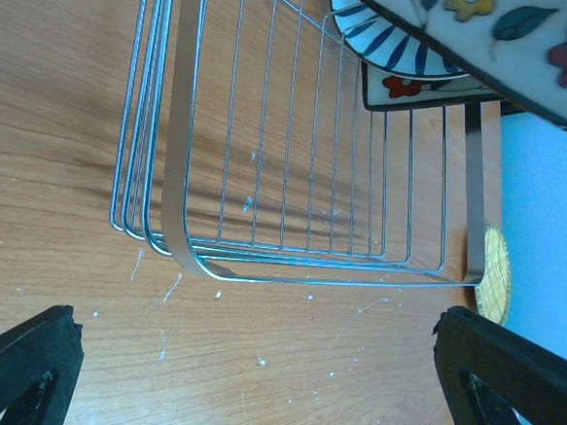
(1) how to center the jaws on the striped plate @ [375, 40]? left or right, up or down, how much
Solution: 4.1 in right; 2.1 in up
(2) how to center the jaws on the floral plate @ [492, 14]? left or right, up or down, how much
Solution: 6.2 in right; 2.9 in up
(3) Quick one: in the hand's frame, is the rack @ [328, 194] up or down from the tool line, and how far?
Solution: 3.3 in down
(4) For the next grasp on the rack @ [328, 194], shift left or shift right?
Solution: Right
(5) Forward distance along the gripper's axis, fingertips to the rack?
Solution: Approx. 10.3 in
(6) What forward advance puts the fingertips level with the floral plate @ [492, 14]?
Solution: Approx. 8.2 in
